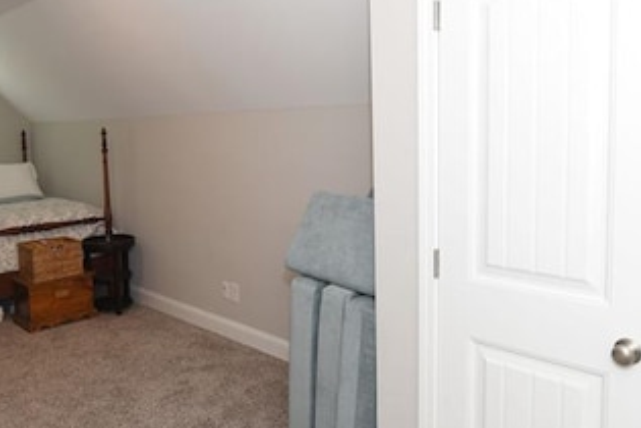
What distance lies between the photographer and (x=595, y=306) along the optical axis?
1758mm

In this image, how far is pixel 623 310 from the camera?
5.63ft

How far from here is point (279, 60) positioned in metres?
3.32

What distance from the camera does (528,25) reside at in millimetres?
1744

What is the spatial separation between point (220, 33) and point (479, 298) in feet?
7.05

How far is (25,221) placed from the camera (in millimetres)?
4550

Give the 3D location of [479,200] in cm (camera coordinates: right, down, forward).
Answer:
(46, -5, 192)

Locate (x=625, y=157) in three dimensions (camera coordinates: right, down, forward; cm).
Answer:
(75, -15, 165)

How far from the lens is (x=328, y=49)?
3061 millimetres

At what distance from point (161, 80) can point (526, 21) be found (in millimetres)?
2907

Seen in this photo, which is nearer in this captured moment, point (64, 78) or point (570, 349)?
point (570, 349)

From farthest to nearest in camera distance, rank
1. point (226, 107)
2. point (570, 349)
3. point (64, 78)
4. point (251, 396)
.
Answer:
point (64, 78) > point (226, 107) > point (251, 396) > point (570, 349)

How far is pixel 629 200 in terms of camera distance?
1.66 m

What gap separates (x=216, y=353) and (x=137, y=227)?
1496 mm

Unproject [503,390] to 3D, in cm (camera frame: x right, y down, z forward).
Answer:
(52, 51, 196)

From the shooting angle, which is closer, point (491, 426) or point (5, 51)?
point (491, 426)

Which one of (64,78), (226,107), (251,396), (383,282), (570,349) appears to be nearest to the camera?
(570,349)

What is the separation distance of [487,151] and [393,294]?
0.58 metres

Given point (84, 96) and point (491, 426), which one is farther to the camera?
point (84, 96)

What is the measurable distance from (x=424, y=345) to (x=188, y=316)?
2762 millimetres

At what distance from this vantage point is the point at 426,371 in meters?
2.10

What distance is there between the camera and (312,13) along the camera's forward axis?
2899 mm

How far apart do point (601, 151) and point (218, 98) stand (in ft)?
8.85
